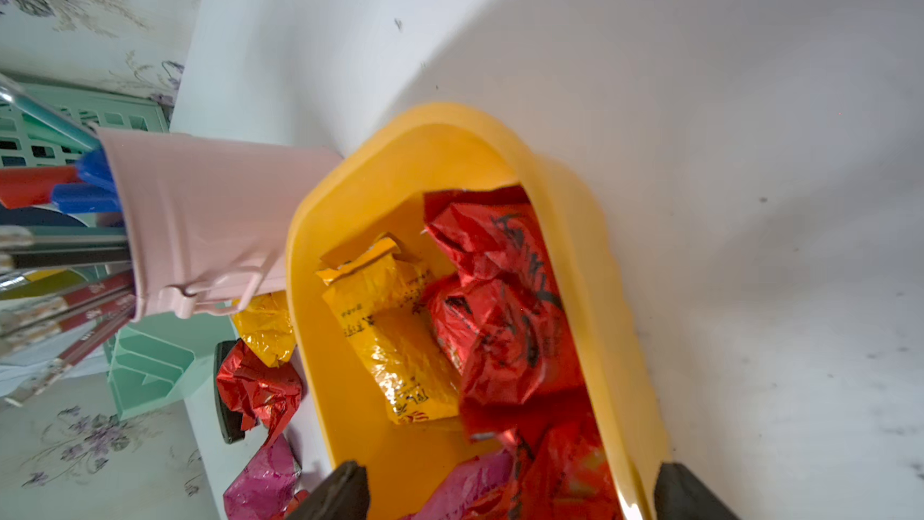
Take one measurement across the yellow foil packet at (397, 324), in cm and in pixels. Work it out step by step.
Real size ≈ 8.4 cm
Edges: (360, 256), (448, 417)
Apparent size = √((448 - 360)² + (417 - 256)²) = 183 px
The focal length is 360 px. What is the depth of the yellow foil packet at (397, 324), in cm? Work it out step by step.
Depth = focal length × real size / apparent size = 360 × 8.4 / 183 = 16.5 cm
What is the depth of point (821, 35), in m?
0.103
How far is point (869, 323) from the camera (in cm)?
10.7
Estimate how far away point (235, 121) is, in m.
0.339
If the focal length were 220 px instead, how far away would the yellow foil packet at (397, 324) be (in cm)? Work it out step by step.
Depth = focal length × real size / apparent size = 220 × 8.4 / 183 = 10.1 cm
